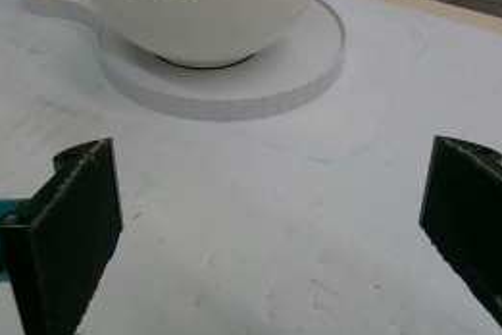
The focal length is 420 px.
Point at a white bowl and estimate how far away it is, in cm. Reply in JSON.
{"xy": [206, 27], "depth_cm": 20.5}
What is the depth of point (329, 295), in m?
0.169
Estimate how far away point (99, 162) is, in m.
0.098
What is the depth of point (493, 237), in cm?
8.4
